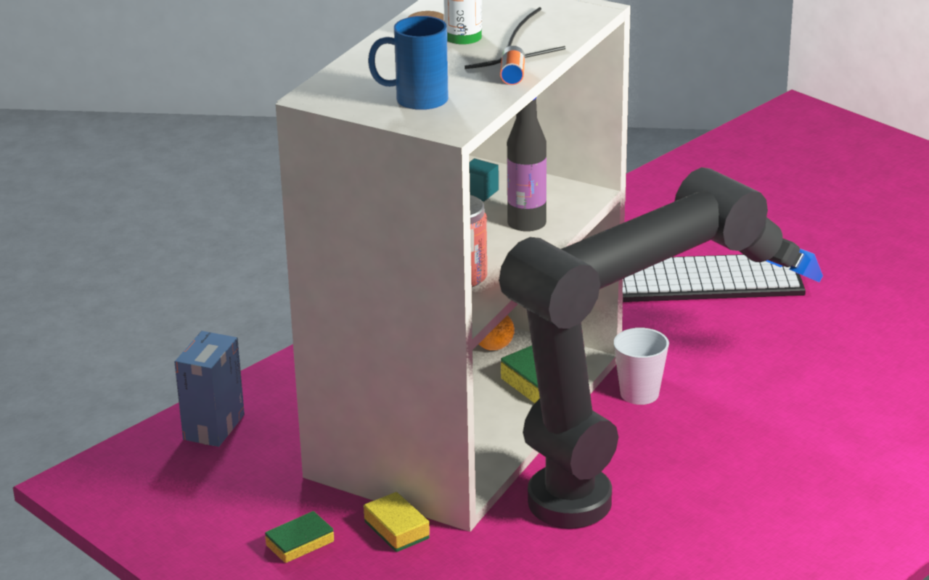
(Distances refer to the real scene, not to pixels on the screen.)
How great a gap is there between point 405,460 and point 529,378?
331 mm

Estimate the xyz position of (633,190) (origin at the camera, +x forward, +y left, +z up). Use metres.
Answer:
(3.918, -0.323, 0.191)

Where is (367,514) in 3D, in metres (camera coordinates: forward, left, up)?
(3.028, 0.143, -0.332)

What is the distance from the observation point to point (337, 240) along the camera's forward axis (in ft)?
9.447

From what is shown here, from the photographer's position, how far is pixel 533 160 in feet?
10.054

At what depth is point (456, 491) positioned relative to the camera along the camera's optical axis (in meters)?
2.997

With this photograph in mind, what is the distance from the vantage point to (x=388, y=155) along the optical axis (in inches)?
108.69

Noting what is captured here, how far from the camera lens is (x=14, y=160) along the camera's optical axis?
592.2cm

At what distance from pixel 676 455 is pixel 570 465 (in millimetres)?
283

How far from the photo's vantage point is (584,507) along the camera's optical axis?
3010 millimetres

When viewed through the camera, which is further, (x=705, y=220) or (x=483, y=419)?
(x=483, y=419)

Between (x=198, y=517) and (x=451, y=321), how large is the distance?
1.735 ft

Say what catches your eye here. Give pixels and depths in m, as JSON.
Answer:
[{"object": "mug", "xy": [416, 62], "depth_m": 2.757}, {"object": "battery", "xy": [512, 65], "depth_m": 2.840}]

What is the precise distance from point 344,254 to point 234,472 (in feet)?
1.537

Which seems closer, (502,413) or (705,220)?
(705,220)

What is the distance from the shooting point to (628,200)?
12.742ft

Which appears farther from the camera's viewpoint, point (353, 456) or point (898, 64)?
point (898, 64)

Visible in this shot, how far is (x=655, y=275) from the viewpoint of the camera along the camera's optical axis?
3.618 m
